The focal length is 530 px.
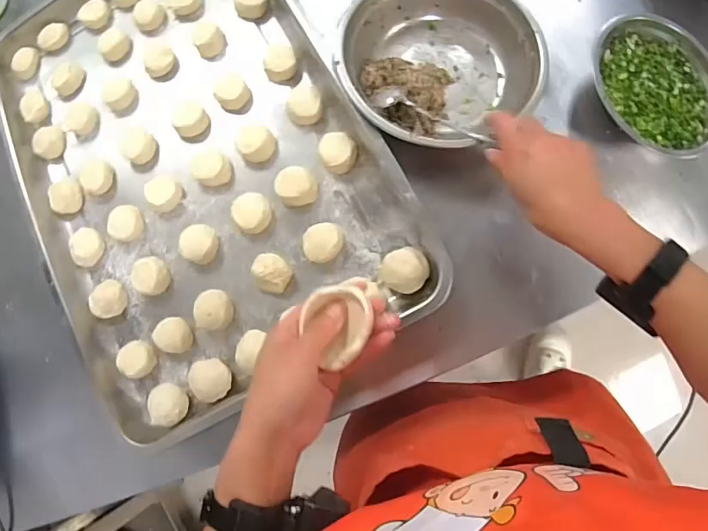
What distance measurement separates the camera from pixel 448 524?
0.29 metres

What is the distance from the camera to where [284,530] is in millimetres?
348

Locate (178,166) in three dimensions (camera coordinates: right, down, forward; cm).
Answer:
(-19.7, -11.3, 57.0)

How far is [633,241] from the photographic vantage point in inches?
13.95

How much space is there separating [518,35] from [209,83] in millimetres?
349

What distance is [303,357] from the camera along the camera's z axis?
1.228ft

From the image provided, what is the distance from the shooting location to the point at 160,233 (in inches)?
22.20

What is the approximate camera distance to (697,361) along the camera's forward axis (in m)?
0.32

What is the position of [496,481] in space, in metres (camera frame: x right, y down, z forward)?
(0.090, 0.135, 0.308)

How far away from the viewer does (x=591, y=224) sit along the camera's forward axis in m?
0.37

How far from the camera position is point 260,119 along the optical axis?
0.57 metres

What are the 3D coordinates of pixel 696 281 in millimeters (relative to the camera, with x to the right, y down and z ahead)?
(241, 8, 320)

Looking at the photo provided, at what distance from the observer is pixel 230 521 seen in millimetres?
339
